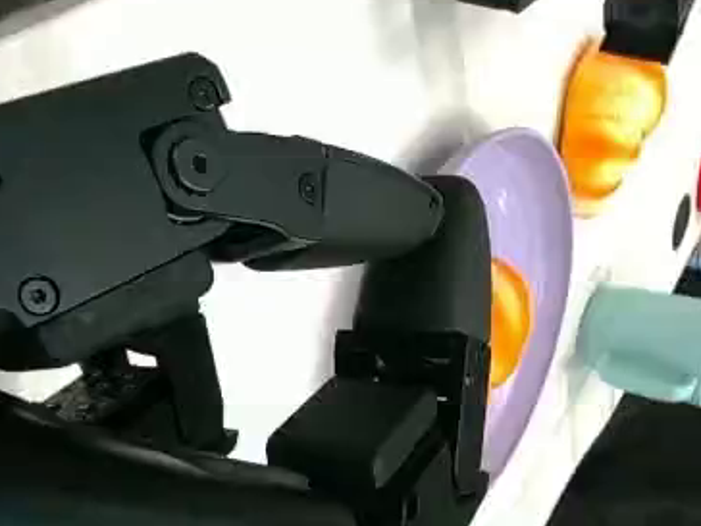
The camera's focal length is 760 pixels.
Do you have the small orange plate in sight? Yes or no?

no

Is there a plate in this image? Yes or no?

yes

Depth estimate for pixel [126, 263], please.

81 mm

